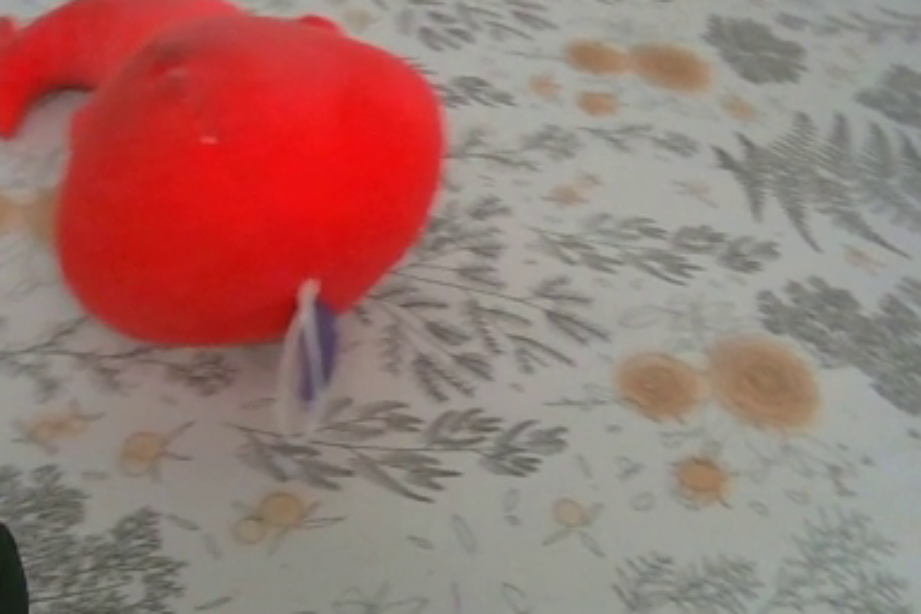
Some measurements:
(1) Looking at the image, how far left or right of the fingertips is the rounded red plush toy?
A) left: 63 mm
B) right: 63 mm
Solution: A
